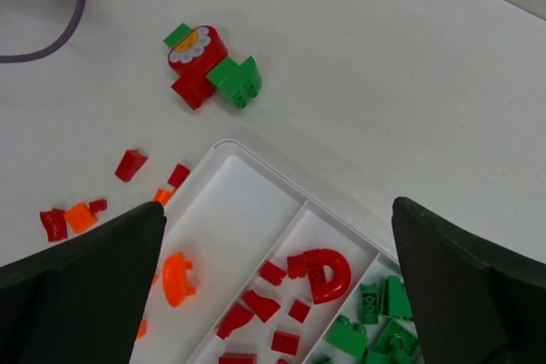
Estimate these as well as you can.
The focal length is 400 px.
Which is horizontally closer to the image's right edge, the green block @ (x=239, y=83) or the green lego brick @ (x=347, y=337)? the green lego brick
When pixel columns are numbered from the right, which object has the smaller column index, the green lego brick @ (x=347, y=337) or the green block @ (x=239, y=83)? the green lego brick
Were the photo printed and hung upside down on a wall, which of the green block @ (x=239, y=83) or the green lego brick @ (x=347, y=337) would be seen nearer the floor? the green block
